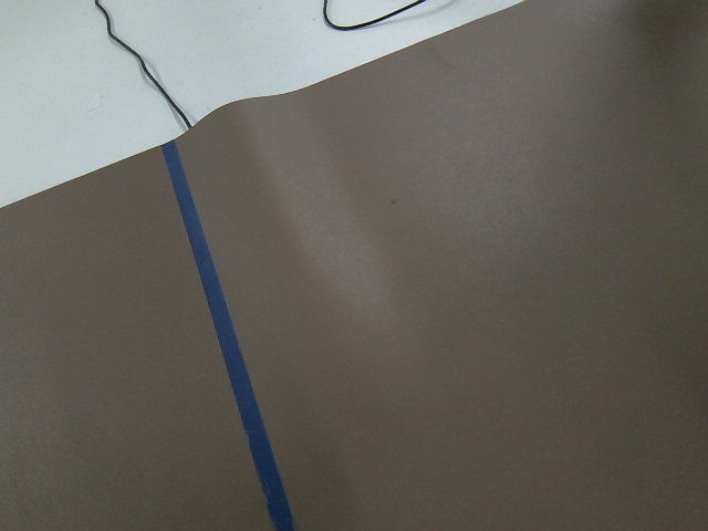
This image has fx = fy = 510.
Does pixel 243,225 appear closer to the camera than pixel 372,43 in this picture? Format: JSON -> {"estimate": true}
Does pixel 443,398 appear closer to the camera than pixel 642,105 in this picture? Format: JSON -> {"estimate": true}
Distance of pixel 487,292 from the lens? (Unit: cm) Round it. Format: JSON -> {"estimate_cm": 28}
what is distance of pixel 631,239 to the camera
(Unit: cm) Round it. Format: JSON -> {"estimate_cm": 28}
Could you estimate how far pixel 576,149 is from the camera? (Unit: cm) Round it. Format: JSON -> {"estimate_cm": 31}
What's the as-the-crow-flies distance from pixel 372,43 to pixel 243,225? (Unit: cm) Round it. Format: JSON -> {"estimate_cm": 31}
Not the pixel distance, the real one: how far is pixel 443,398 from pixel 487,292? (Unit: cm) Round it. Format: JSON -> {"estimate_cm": 6}
